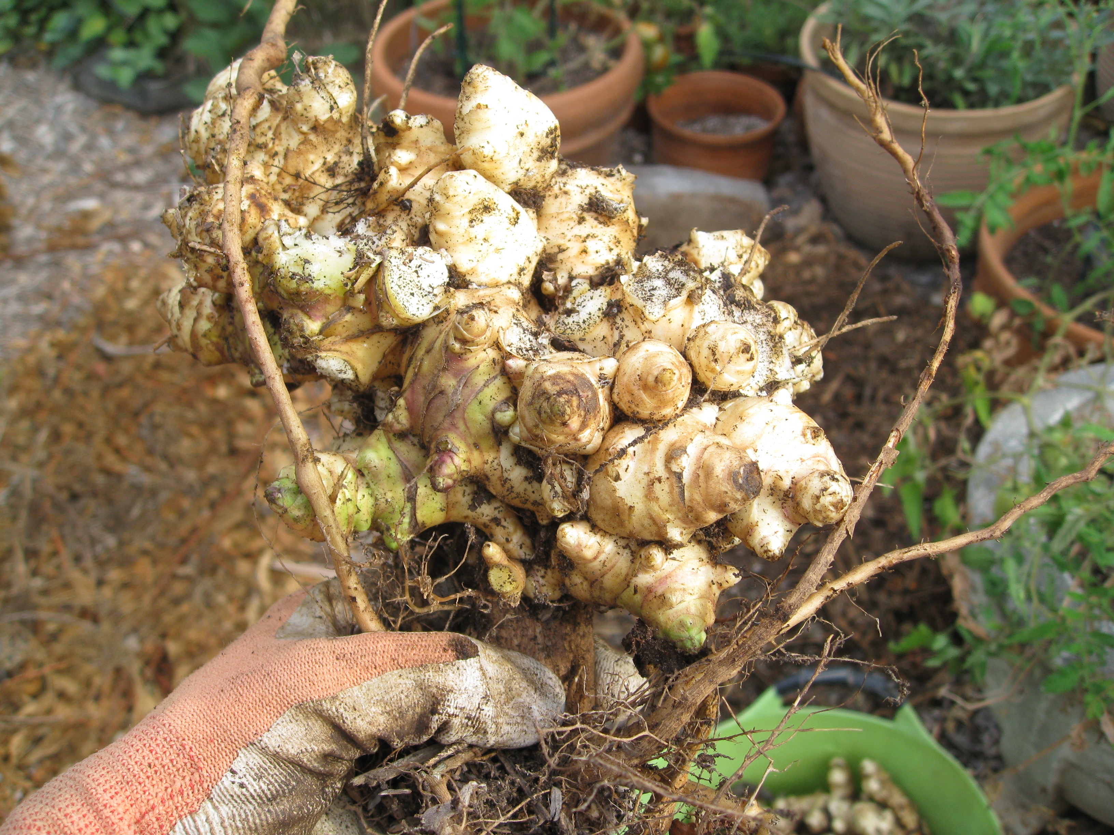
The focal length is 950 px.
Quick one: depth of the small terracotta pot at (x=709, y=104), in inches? 39.3 inches.
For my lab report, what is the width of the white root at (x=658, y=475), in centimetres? 3.7 centimetres.
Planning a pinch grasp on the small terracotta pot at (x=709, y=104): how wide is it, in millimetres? 131 millimetres.
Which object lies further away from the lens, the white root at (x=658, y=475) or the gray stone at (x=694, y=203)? The gray stone.
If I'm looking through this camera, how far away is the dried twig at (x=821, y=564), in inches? 12.4 inches.
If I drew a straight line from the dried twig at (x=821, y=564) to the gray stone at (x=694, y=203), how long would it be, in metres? 0.574 metres.
